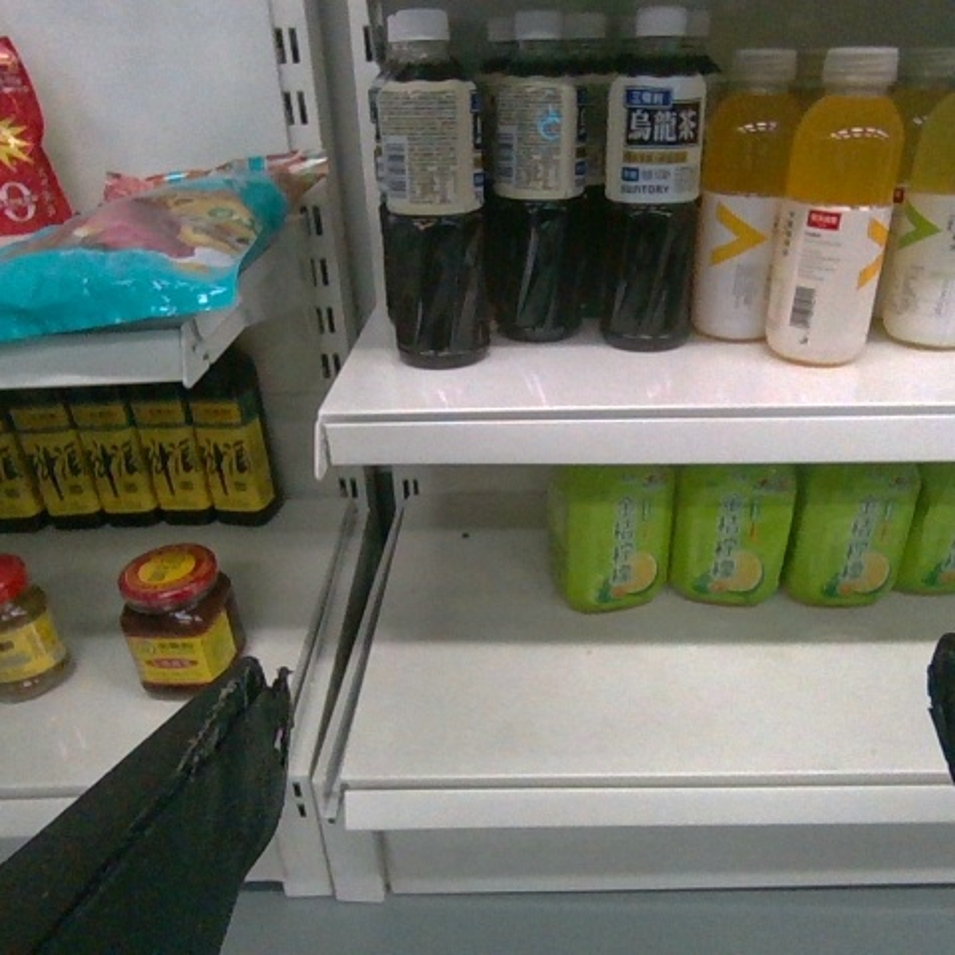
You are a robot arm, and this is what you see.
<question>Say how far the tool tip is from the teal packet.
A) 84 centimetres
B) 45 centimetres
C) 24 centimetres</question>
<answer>B) 45 centimetres</answer>
